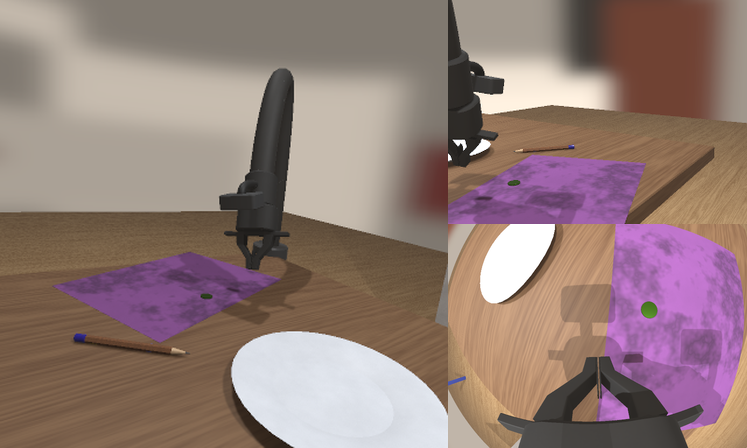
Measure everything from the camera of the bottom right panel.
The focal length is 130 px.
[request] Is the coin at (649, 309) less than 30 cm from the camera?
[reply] yes
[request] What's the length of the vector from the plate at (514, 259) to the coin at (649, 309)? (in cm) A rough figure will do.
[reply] Just about 24 cm.
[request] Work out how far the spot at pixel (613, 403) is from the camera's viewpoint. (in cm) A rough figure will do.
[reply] It's roughly 15 cm from the lens.
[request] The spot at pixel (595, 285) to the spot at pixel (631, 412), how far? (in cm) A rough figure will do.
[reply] About 14 cm, straight-line.
